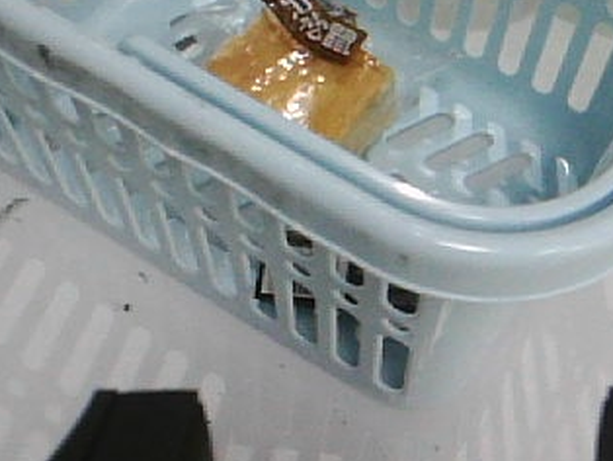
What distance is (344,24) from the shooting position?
1.391ft

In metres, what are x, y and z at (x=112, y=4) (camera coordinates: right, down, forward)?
(-0.099, -0.115, 0.499)

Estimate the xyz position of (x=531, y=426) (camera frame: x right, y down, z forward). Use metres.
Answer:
(0.093, 0.081, 0.393)

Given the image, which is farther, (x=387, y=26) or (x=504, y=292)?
(x=387, y=26)

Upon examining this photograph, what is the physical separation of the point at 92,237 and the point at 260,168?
0.717 feet

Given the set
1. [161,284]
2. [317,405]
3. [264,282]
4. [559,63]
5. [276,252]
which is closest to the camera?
[276,252]

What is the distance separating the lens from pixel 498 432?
1.286 feet

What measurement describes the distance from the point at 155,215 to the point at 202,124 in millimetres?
141

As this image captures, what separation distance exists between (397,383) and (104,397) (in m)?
0.279

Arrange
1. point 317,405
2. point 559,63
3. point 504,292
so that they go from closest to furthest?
point 504,292
point 317,405
point 559,63

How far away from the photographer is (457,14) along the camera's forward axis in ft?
1.461

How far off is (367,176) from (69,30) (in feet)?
0.288

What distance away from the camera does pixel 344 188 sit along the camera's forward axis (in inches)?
8.99

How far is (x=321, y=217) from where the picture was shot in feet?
0.769

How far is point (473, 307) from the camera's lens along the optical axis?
0.283 metres

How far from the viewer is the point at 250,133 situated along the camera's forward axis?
0.236 m

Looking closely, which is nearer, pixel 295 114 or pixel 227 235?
pixel 227 235

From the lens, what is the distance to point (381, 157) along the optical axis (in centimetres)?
46.1

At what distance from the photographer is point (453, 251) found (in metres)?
0.221

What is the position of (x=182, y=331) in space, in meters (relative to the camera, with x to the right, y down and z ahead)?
(-0.052, 0.042, 0.414)

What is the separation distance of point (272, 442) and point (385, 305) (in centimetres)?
11.1

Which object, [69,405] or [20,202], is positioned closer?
[69,405]

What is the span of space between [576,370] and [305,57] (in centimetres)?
17.9
